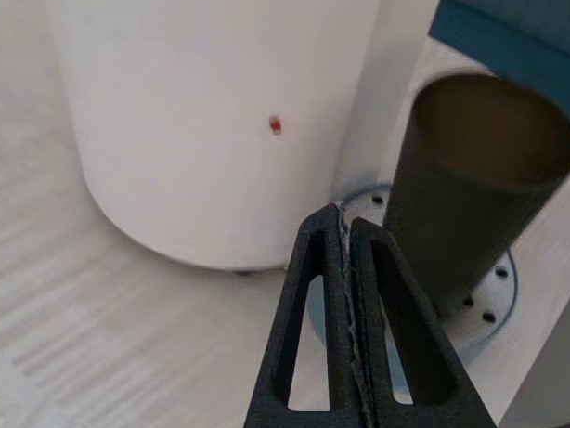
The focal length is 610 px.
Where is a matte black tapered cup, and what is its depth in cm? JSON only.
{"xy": [492, 146], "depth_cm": 30.9}
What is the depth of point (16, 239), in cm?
39.2
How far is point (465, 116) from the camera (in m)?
0.30
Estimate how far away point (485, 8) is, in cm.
124.2
